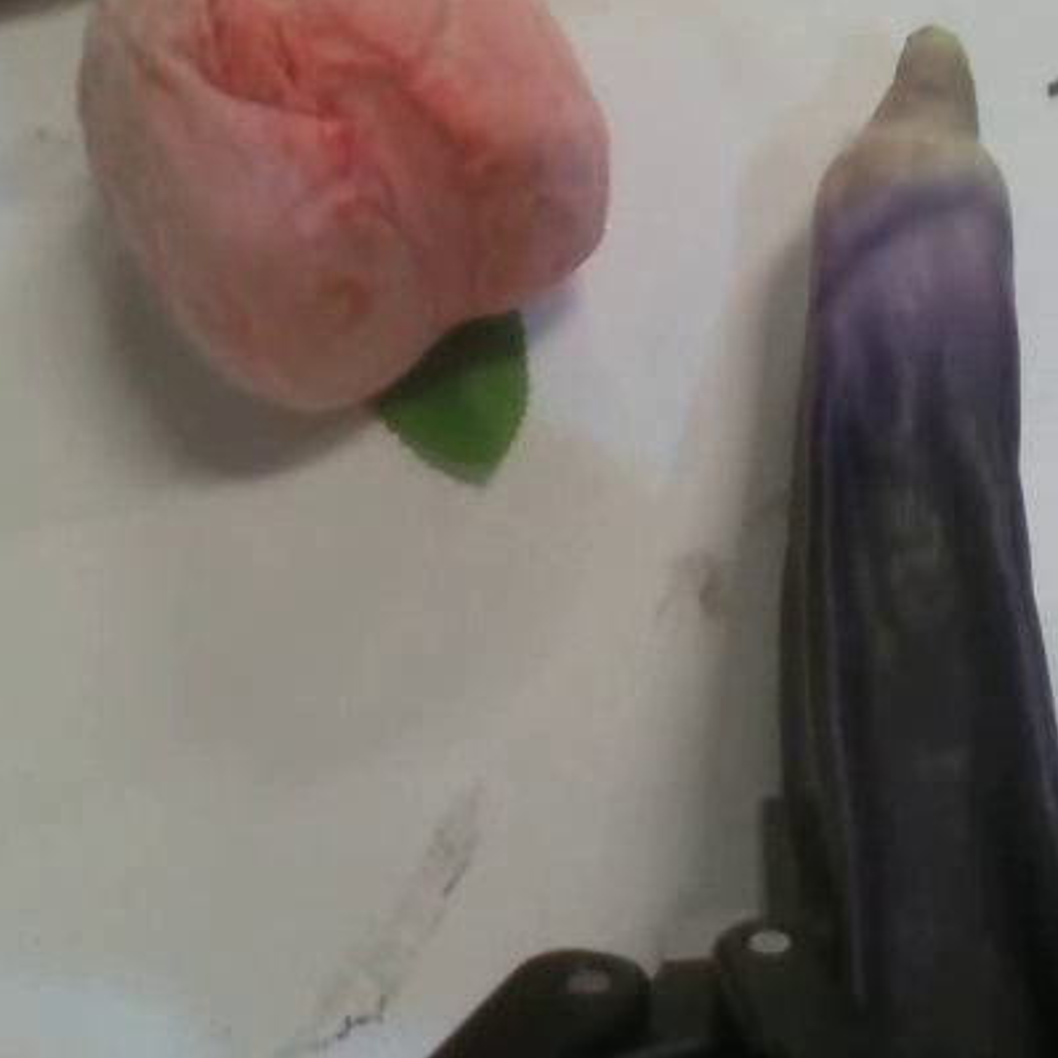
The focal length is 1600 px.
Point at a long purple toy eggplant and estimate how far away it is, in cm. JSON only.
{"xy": [921, 758], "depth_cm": 16.9}
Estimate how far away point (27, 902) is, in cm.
22.9
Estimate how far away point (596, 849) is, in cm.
23.6
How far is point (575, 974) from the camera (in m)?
0.136
